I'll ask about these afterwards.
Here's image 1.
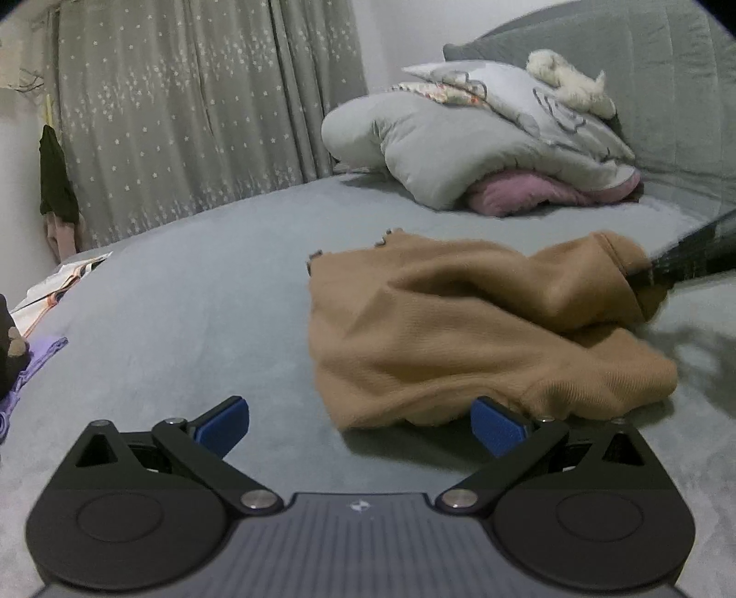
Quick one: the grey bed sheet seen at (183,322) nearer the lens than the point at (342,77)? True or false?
true

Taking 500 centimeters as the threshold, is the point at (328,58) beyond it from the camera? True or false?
false

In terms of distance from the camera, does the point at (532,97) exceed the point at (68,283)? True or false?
false

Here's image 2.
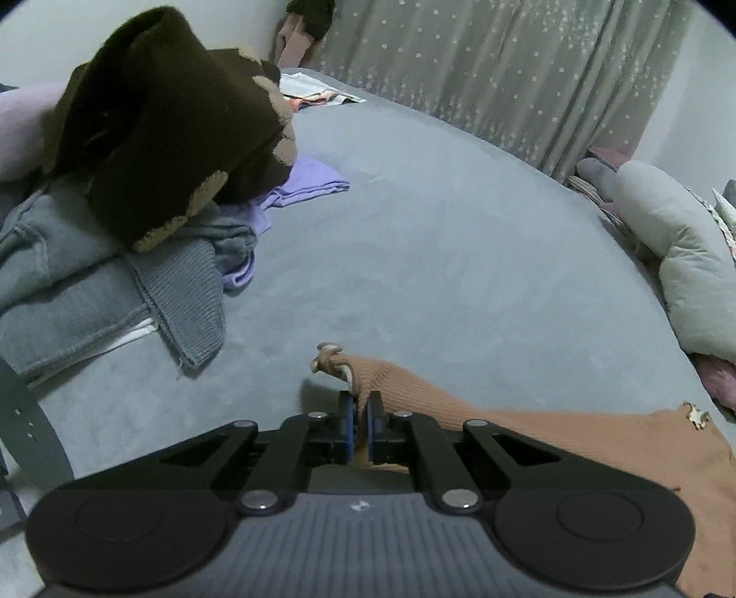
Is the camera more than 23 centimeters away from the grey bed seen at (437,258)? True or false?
true

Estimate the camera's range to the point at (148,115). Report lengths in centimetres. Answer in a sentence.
As far as I can tell, the point at (148,115) is 14.4 centimeters from the camera.

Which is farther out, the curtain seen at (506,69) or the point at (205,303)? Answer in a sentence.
Depth comparison of the curtain seen at (506,69) and the point at (205,303): the farther is the curtain seen at (506,69).

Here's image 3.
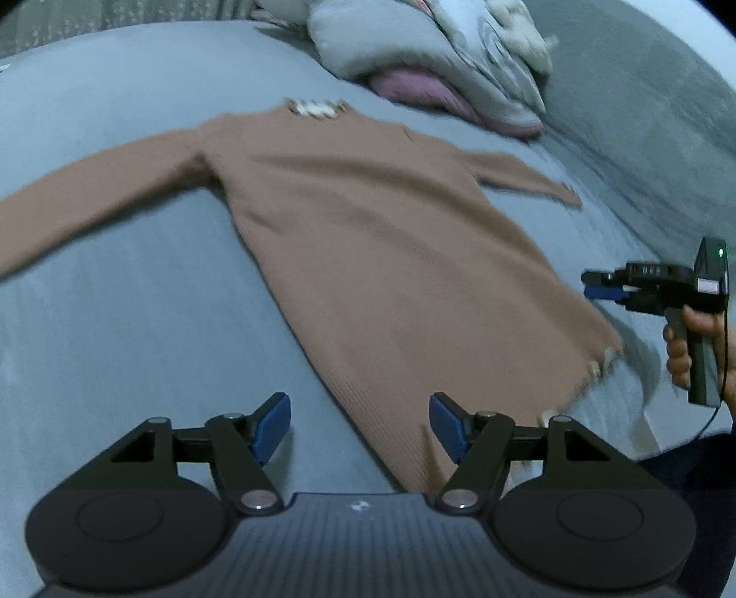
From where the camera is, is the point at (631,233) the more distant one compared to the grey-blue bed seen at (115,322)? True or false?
true

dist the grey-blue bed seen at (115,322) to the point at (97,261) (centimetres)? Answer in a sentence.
The actual distance between the grey-blue bed seen at (115,322) and the point at (97,261) is close to 5.7 centimeters.

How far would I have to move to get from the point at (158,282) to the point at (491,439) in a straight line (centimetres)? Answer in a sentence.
The point at (158,282) and the point at (491,439) sit about 20.6 centimeters from each other.

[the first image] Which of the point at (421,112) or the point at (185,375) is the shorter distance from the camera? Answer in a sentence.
Of the two, the point at (421,112) and the point at (185,375), the one nearest the camera is the point at (185,375).

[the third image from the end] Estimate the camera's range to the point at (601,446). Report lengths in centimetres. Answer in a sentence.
The point at (601,446) appears at a camera distance of 6.8 centimeters.

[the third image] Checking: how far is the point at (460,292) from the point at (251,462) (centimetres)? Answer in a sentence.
The distance from the point at (460,292) to the point at (251,462) is 22.5 centimeters.

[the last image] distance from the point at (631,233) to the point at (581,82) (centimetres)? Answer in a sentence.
A string stretched from the point at (631,233) to the point at (581,82) would measure 45.2 centimeters.

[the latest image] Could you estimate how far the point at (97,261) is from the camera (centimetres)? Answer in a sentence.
The camera is separated from the point at (97,261) by 18.3 centimeters.

